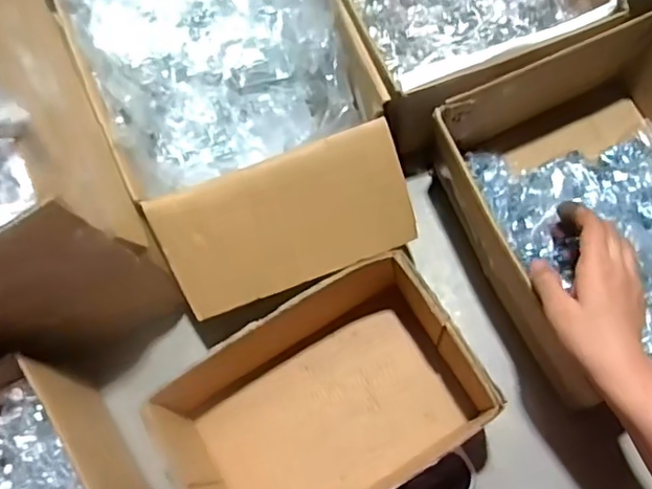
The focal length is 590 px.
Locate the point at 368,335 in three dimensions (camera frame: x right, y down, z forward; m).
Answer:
(0.044, 0.090, 0.572)

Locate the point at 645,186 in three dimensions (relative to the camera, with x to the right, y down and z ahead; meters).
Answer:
(0.323, -0.058, 0.562)

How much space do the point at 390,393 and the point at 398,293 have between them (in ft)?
0.315

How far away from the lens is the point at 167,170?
0.646 meters

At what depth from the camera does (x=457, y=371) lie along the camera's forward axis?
536mm

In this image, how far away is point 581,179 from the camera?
1.902ft

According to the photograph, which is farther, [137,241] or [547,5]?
[547,5]

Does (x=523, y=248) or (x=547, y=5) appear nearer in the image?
(x=523, y=248)

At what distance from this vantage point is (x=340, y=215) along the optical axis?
574 mm

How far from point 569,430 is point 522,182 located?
0.853 feet

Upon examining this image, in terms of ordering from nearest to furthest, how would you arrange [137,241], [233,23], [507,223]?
[137,241]
[507,223]
[233,23]

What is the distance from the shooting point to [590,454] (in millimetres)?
530

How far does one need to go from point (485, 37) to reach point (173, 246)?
1.296 feet

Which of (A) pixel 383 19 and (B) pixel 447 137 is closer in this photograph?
(B) pixel 447 137

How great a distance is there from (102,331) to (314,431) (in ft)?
0.768

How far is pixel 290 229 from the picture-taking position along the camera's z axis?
0.569 metres

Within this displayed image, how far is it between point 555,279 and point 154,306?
0.381 meters

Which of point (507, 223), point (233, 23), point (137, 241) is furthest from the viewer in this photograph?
point (233, 23)

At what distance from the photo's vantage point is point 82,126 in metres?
0.550

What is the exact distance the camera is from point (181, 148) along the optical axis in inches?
25.83

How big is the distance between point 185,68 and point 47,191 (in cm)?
25.6

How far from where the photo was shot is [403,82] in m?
0.660

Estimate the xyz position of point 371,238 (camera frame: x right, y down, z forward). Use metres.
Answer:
(0.047, -0.005, 0.580)
